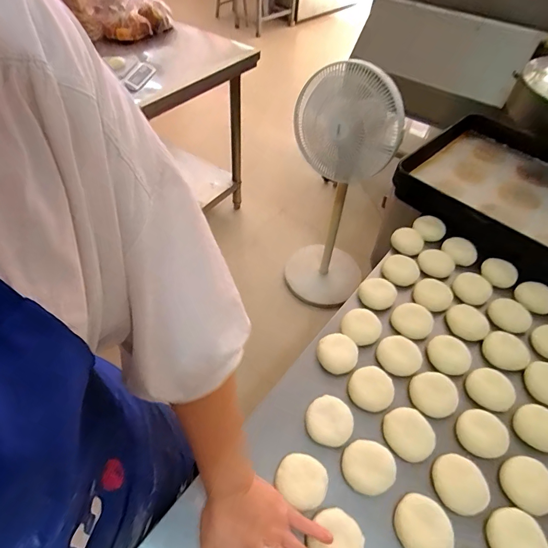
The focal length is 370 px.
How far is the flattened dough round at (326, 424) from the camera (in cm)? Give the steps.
Opposite edges: (329, 395), (329, 447)
Real size ~ 7.5 cm
Size in the image = 447 - 395 = 52 px
Distance from the camera = focal length * real size / size in the image = 370 * 7.5 / 52 = 53.4 cm
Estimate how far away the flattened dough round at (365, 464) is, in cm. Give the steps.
Opposite edges: (368, 439), (368, 496)
Real size ~ 7.6 cm
Size in the image = 496 - 439 = 57 px
Distance from the camera = focal length * real size / size in the image = 370 * 7.6 / 57 = 49.3 cm
